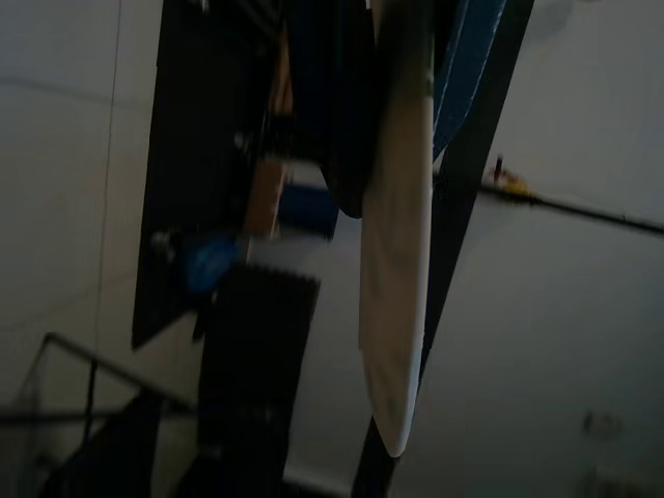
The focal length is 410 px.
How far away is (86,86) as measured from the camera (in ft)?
3.257

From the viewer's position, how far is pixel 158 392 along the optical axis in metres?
0.950

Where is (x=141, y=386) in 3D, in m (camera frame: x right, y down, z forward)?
(-0.479, 0.330, 1.032)

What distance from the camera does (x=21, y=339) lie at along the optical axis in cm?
95.0

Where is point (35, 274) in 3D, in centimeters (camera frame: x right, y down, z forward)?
(-68.8, 4.4, 95.0)

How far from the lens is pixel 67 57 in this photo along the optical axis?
93.2 centimetres

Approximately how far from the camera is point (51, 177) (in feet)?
3.098

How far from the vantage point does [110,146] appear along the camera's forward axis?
3.628 ft

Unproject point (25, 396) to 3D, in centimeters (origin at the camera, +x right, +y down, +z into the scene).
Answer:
(-74.6, 34.5, 99.5)

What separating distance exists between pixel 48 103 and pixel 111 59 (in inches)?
8.87

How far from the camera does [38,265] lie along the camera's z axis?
0.955 metres

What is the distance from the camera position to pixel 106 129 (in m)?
1.082

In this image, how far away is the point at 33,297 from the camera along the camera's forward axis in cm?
95.6

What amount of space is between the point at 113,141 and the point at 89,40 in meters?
0.247
